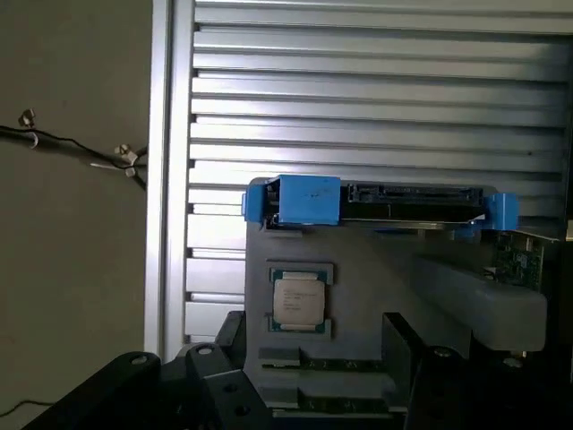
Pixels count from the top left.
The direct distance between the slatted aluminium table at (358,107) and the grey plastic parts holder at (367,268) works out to 139 millimeters.
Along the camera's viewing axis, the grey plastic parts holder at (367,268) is 303 millimeters out.
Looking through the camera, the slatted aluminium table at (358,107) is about 306 millimeters away.
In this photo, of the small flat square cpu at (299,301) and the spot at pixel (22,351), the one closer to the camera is the small flat square cpu at (299,301).
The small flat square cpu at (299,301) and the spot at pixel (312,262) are 35 millimeters apart.
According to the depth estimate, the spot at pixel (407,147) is 308 millimeters from the camera.
